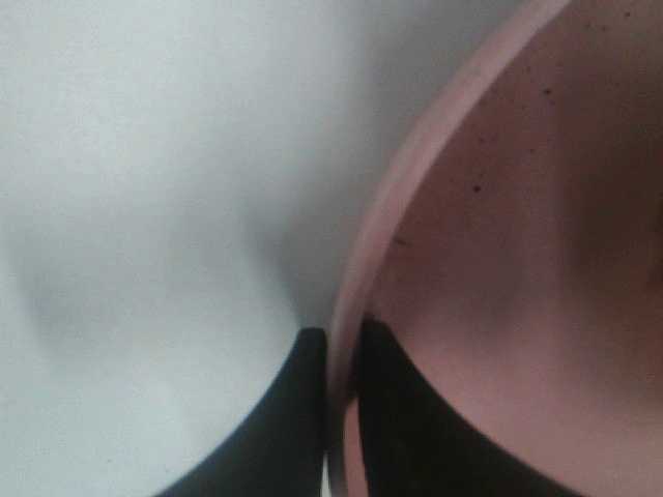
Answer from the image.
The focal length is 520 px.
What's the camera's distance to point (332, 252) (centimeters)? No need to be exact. I'd estimate 12 centimeters.
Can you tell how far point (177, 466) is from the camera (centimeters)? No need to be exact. I'd estimate 14 centimeters.
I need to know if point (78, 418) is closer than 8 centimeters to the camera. no
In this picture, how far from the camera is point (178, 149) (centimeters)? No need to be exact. 11 centimeters, roughly.
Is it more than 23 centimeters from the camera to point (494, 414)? no
